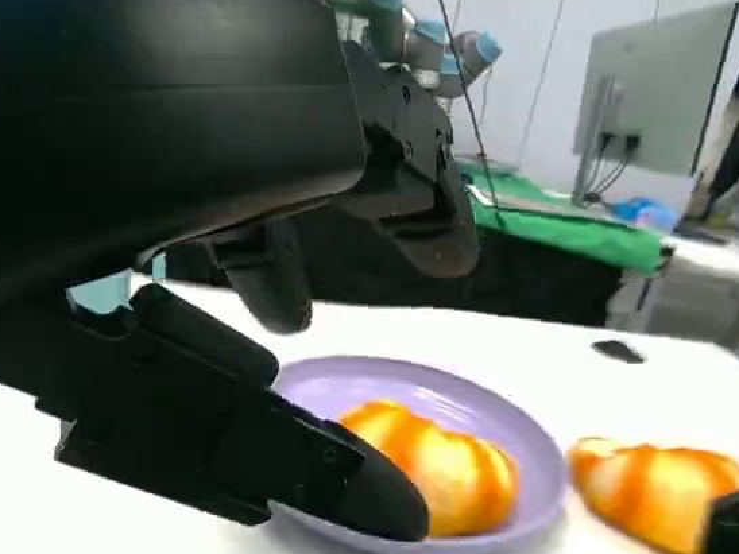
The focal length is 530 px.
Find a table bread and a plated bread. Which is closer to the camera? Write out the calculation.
Table bread: pixel (658, 489), depth ≈ 28.9 cm
Plated bread: pixel (437, 467), depth ≈ 25.5 cm
Compare the depths: 25.5 < 28.9
Answer: plated bread
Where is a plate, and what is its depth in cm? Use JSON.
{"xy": [395, 388], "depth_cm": 40.5}
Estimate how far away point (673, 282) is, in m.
1.09
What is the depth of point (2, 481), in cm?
25.7
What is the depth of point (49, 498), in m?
0.25
